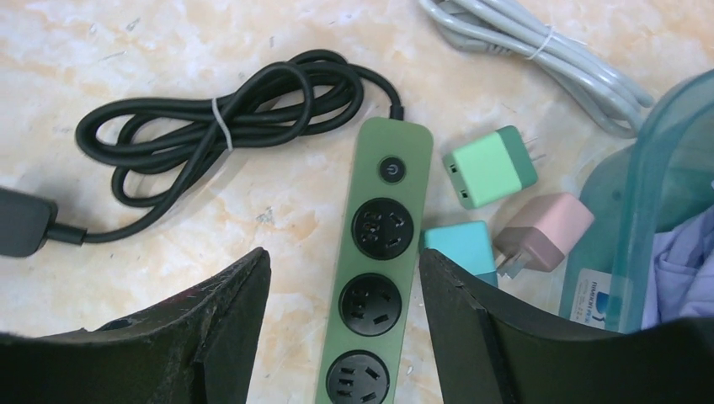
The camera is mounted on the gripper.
[request] what's the forward distance to the green power strip from the fingertips along the gripper's axis
Measure in centimetres.
[reply] ~9.0 centimetres
[request] The green power strip, left of the hand or right of it?
[reply] Right
